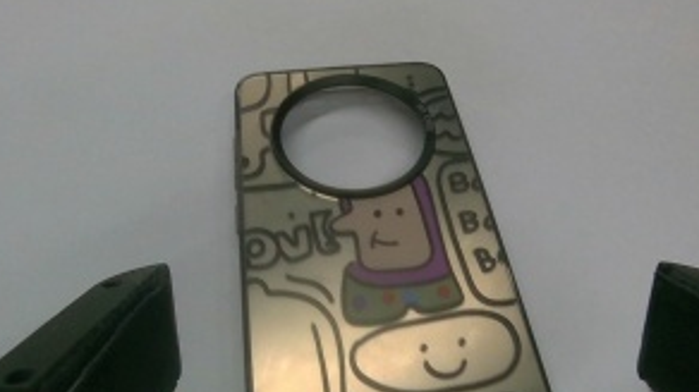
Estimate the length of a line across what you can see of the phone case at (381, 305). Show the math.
Physical span: about 7.7 cm
Edge pixels: (245, 313), (518, 298)
Span in the image = sqrt((518 - 245)^2 + (313 - 298)^2) = 273 px
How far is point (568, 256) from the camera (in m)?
0.173
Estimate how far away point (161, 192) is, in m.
0.181
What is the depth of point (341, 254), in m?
0.154
